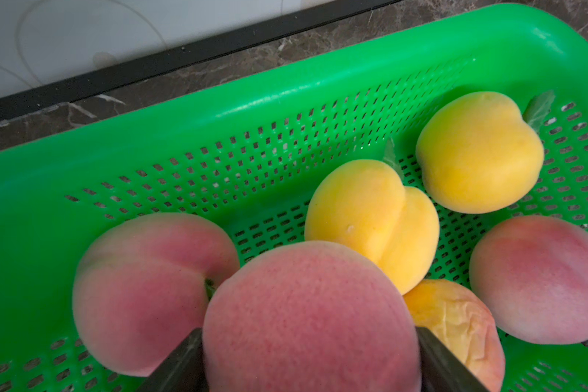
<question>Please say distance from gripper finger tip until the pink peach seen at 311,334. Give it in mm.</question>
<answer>29</answer>
